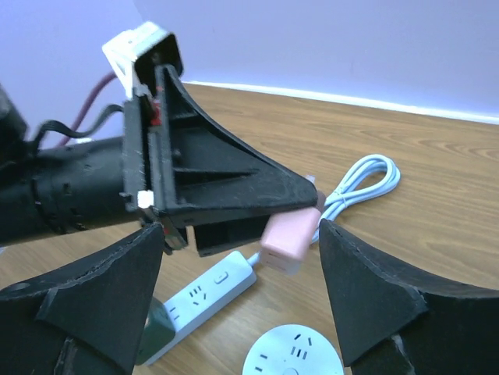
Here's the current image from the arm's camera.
**Give the lateral move that would center the gripper on the round white socket. Measure in cm. A rough figure will do.**
right by 5 cm

**The white power strip: how far in front of the fingers, along the direction the hand points? Measure in cm. A rough figure will do.**
around 7 cm

**distance from fingertips to the plug? Measure in cm. A rough figure will do.**
around 3 cm

**If I wanted my jaws lined up with the white power strip, how far would I slide sideways? Measure in cm. A rough figure will do.**
left by 5 cm

